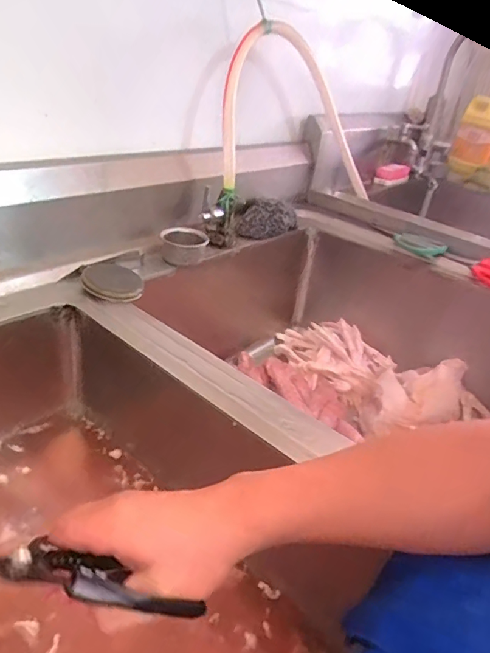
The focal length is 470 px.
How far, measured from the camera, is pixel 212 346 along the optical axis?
109.5cm

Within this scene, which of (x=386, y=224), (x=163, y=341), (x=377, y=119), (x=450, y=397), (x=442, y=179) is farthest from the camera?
(x=442, y=179)

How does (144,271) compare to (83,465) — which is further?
(144,271)

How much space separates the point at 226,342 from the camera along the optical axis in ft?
3.590

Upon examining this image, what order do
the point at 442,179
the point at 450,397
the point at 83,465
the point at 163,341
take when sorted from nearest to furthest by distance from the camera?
the point at 163,341
the point at 83,465
the point at 450,397
the point at 442,179

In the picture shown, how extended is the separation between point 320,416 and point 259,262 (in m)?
0.343

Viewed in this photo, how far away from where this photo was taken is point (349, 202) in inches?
42.32

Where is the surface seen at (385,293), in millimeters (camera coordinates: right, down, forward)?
(287, -68, 967)

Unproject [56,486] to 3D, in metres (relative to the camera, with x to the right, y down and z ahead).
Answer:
(-0.245, 0.209, 0.615)

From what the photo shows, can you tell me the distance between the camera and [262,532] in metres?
0.309

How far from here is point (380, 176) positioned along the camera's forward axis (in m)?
1.343

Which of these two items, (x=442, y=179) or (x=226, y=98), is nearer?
(x=226, y=98)

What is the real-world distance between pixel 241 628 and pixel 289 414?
0.212 meters

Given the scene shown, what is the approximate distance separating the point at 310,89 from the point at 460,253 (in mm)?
445

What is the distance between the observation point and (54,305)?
23.73 inches

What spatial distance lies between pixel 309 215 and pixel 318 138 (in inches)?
6.41

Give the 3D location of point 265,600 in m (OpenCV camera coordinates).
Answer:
(0.021, 0.272, 0.469)

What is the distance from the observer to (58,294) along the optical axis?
62.2 cm

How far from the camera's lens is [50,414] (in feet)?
2.221

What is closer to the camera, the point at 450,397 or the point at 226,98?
the point at 226,98

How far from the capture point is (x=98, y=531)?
0.939ft

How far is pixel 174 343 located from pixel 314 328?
0.515 metres

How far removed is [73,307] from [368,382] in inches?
23.45
